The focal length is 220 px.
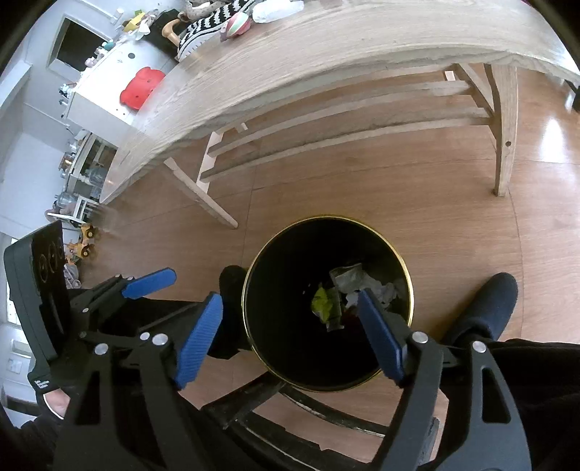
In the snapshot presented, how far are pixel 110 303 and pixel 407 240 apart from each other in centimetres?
54.0

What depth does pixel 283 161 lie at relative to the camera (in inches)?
28.46

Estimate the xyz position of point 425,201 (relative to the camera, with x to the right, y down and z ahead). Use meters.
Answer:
(0.322, -0.087, 0.463)

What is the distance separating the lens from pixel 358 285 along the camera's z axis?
441 millimetres

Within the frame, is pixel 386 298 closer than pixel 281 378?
No

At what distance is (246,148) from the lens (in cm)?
83.5

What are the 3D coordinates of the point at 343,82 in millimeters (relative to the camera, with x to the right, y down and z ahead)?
(40, -120, 139)

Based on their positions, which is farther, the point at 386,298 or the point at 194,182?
the point at 194,182

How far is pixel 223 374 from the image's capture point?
62.0 centimetres

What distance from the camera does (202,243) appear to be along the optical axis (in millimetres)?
807

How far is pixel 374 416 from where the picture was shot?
14.51 inches

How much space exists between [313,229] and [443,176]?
15.50 inches

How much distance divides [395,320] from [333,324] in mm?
405

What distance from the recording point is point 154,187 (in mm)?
1240

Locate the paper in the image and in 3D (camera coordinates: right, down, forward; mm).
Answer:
[351,279], at (125, 86, 442)

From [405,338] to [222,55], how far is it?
41.7 cm

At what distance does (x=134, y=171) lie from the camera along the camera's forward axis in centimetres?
27.7

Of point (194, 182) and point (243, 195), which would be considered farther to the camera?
point (243, 195)
